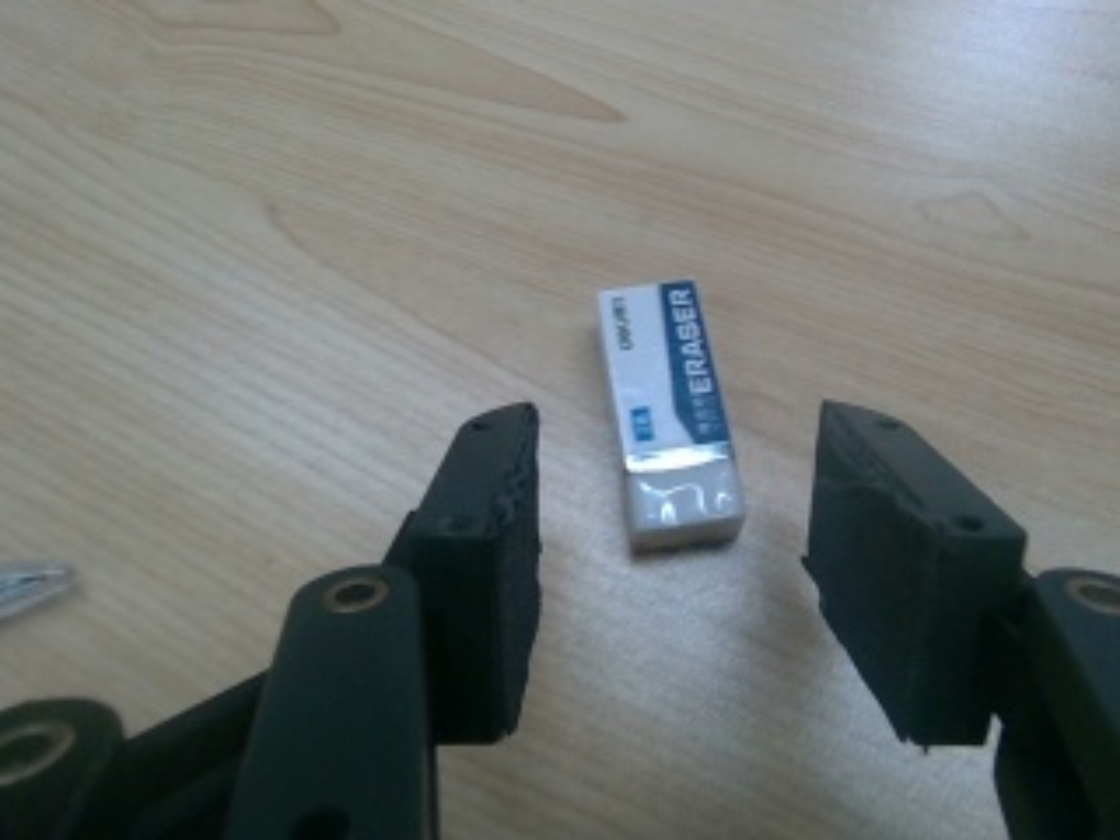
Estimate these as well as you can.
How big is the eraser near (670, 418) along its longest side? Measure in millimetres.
It measures roughly 44 millimetres.
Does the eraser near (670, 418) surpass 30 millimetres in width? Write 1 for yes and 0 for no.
0
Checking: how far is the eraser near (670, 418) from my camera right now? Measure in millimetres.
The eraser near (670, 418) sits about 120 millimetres away.
